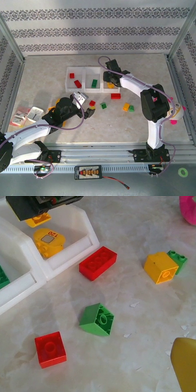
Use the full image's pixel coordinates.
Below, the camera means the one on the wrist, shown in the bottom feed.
the tiny green brick @ [177, 259] horizontal side vs hand = Right.
the tilted green brick @ [97, 318] camera depth = 25.7 cm.
the tilted green brick @ [97, 318] sideways correction = Right 3.1 cm.
the small red brick @ [50, 349] alignment move from the gripper's centerline = Left 2.8 cm and down 10.8 cm.
